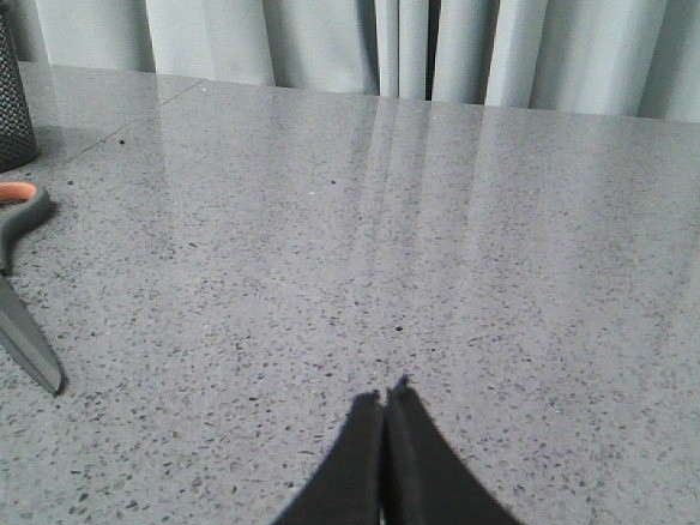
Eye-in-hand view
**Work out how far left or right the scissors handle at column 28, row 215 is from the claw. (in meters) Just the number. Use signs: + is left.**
+0.188

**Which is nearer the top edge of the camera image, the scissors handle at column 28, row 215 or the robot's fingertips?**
the scissors handle at column 28, row 215

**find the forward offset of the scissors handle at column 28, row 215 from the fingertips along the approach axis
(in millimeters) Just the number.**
209

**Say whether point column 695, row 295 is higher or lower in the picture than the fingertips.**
higher

